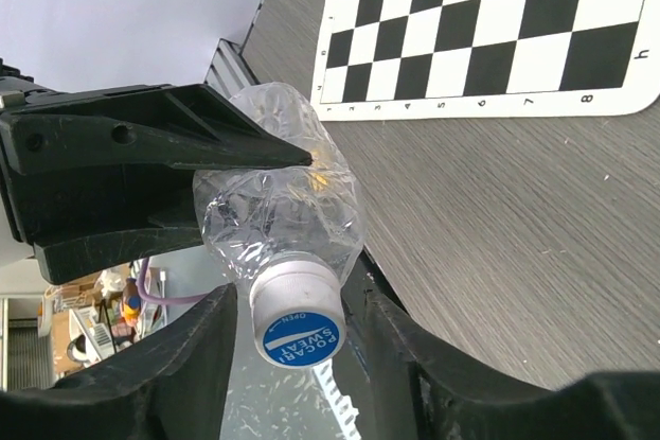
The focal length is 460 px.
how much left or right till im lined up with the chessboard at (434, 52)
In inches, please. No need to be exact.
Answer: Probably 4 inches right.
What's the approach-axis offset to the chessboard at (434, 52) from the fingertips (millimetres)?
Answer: 275 millimetres or so.
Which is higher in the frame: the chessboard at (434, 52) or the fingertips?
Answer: The chessboard at (434, 52) is higher in the frame.
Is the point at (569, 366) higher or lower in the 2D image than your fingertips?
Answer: The point at (569, 366) is lower in the 2D image.
